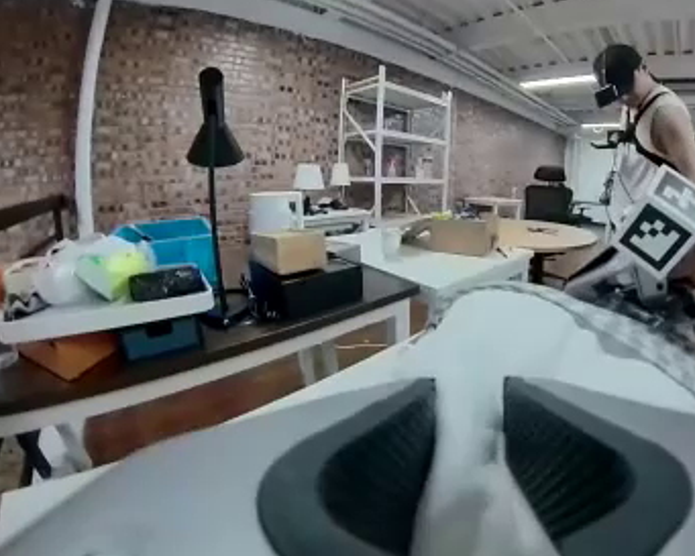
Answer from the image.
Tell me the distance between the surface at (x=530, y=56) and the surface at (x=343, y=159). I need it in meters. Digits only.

3.19

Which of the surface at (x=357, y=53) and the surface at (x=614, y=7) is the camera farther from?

surface at (x=357, y=53)

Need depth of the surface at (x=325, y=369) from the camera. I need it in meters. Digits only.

1.63

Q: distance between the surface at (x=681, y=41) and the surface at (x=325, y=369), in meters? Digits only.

4.87

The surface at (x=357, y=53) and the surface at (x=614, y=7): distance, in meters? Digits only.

2.62

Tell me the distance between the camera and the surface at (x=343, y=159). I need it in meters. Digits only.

2.99

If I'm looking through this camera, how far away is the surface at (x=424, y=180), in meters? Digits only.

2.87

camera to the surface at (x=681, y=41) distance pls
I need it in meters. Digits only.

1.46

